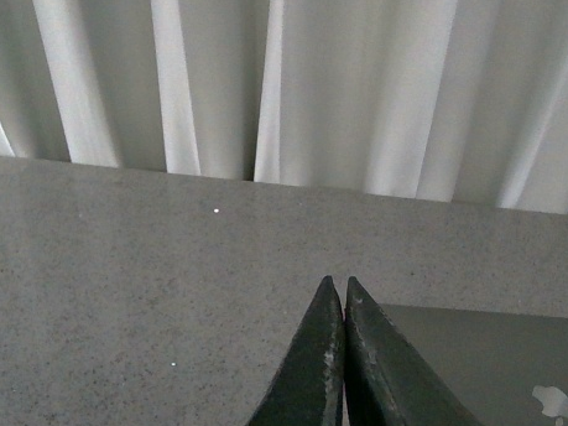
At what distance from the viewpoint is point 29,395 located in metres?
0.398

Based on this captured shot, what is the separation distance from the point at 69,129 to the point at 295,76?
1.095 feet

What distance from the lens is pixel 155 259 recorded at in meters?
0.548

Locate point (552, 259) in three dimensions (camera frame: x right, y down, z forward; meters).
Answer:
(0.320, 0.055, 0.585)

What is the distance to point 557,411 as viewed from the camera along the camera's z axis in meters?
0.406

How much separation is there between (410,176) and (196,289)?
0.329 metres

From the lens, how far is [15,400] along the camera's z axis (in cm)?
39.3

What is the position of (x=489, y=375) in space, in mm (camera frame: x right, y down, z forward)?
(179, 141, 433)

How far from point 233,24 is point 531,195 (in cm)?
45.1

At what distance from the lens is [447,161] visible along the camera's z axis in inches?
25.42

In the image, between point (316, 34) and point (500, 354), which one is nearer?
point (500, 354)

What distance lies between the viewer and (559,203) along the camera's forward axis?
2.189 ft

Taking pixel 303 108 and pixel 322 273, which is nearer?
pixel 322 273

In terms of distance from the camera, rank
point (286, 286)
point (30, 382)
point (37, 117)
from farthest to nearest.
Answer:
point (37, 117), point (286, 286), point (30, 382)

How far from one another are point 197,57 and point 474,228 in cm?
40.8

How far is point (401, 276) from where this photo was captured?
546mm

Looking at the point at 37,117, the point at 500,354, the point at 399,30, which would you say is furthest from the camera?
the point at 37,117

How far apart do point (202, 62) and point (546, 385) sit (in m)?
0.493

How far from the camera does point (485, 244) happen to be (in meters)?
0.605

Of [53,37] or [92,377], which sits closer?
[92,377]

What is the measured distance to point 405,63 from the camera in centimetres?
58.1

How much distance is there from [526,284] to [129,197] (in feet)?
1.623

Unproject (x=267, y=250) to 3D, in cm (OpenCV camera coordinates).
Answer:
(-1.8, 4.3, 57.1)
